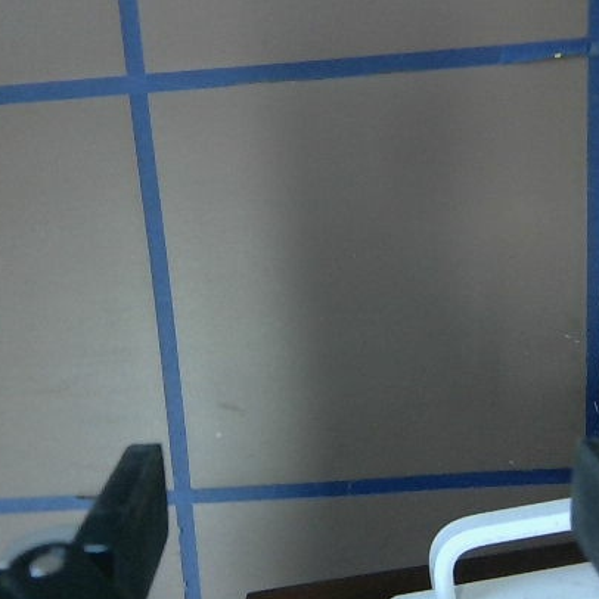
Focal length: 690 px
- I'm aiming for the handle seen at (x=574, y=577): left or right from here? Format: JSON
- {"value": "right"}
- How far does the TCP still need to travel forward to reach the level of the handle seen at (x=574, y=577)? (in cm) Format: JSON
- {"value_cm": 9.2}
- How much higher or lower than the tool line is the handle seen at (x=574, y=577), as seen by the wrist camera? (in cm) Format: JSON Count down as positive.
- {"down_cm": 9.7}
